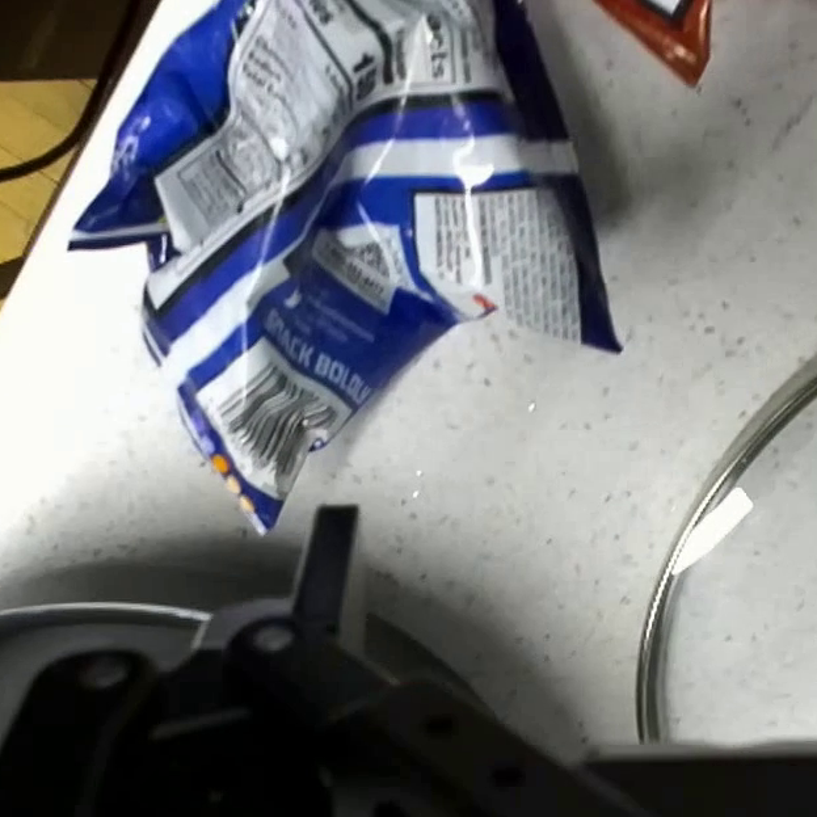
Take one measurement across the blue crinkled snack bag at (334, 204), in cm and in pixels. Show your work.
True span: about 12.5 cm
Edges: (142, 303), (554, 92)
Apparent span = sqrt((554 - 142)^2 + (303 - 92)^2) = 463 px
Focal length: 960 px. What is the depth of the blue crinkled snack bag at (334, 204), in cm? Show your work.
Distance = focal length * true span / apparent span = 960 * 12.5 / 463 = 25.9 cm
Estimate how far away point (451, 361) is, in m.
0.29
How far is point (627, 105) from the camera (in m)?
0.27
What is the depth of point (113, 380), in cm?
29.9
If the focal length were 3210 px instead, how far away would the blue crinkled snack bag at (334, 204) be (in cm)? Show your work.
Distance = focal length * true span / apparent span = 3210 * 12.5 / 463 = 86.7 cm
